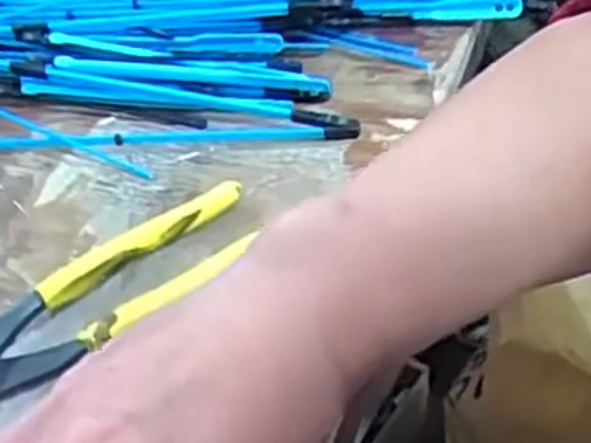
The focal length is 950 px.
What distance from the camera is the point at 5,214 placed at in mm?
439

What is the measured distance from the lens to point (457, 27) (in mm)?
547

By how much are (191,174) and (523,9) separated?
218 mm

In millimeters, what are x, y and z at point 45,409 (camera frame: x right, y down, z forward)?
(-68, 51, 255)

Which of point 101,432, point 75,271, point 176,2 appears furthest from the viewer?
point 176,2

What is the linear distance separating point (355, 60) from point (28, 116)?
7.13 inches

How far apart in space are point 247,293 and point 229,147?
0.221 m

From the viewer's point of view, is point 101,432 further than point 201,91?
No

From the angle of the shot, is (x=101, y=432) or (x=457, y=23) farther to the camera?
(x=457, y=23)

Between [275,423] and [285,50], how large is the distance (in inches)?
12.06

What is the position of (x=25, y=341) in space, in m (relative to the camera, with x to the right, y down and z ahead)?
(-0.107, 0.048, 0.375)

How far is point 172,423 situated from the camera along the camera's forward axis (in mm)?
241

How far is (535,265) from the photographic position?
0.897ft

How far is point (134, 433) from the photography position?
0.788ft

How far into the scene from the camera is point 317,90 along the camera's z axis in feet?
1.616

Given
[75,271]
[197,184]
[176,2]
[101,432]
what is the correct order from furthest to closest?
[176,2] → [197,184] → [75,271] → [101,432]

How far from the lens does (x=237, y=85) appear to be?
0.496 metres

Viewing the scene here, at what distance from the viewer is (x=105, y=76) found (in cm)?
49.9

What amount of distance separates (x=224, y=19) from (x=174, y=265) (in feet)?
0.558

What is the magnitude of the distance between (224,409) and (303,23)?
12.64 inches

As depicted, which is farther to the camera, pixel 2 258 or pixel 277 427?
pixel 2 258

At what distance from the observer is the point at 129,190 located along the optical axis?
0.453 m

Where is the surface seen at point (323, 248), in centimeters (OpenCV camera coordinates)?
(0.8, 0.8, 26.4)
